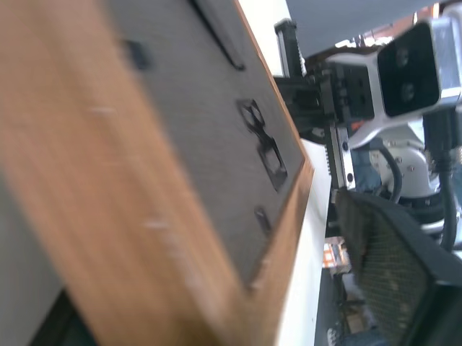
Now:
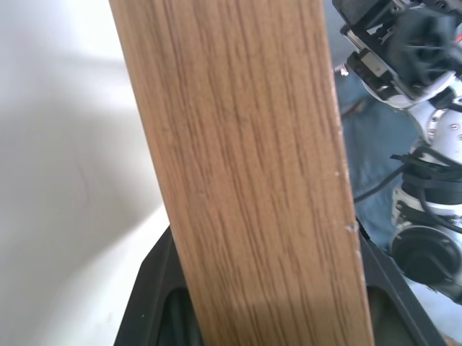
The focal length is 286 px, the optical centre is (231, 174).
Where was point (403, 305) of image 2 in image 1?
on the gripper
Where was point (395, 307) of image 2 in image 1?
on the gripper
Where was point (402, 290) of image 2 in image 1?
on the gripper
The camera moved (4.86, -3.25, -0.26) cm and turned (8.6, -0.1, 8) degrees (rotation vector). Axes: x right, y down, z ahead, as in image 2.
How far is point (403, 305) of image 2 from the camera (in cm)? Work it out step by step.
Same point in image 1: it moves with the camera, so can't triangulate
Depth by eye ≈ 6.2 cm
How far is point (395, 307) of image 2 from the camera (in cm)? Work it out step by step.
Same point in image 1: it moves with the camera, so can't triangulate
Depth by eye ≈ 6.2 cm
